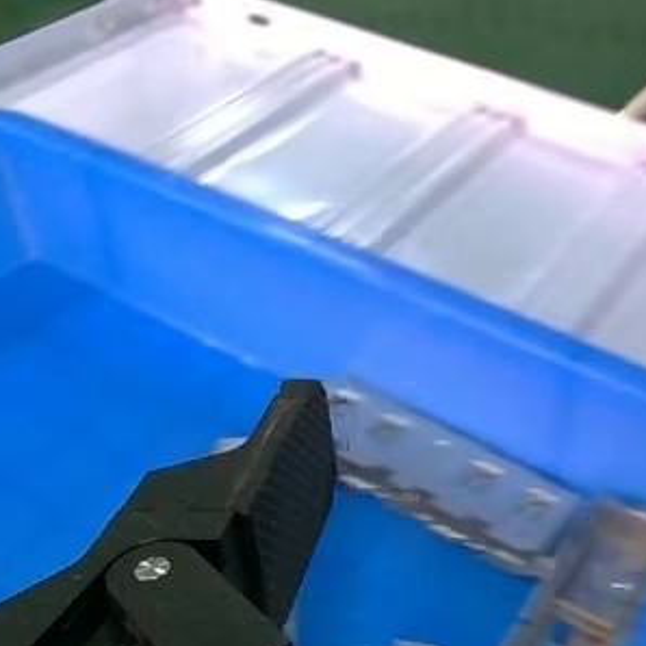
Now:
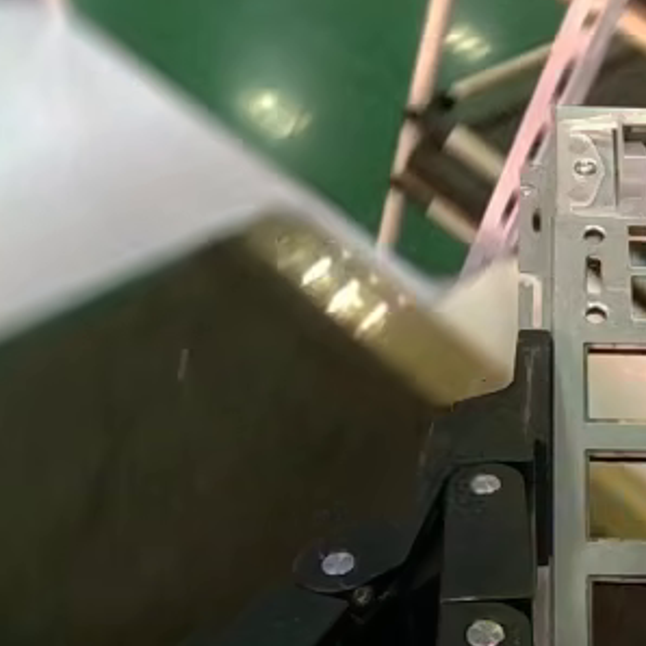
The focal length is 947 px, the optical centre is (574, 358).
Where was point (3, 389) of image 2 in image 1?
out of view
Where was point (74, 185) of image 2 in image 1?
hidden
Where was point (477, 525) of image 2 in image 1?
on the gripper
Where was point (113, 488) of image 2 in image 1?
out of view
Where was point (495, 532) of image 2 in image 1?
on the gripper
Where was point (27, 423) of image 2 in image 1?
out of view
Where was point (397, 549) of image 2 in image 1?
on the gripper
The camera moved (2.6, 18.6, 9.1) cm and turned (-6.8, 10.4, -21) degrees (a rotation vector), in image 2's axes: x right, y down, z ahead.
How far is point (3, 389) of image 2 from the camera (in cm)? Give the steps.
Match in image 1: out of view, so can't triangulate
Estimated depth ≈ 43.3 cm
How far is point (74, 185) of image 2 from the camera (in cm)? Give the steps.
Match in image 1: hidden, so can't triangulate
Estimated depth ≈ 66.3 cm
